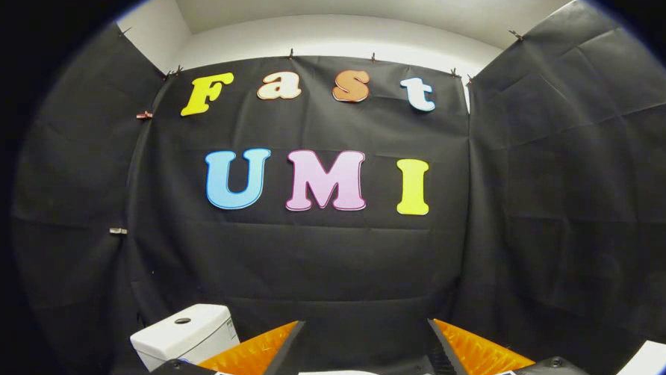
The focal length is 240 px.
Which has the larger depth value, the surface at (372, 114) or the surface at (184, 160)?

the surface at (372, 114)

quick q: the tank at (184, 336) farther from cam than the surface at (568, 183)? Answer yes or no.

no

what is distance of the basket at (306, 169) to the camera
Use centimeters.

can't see any basket

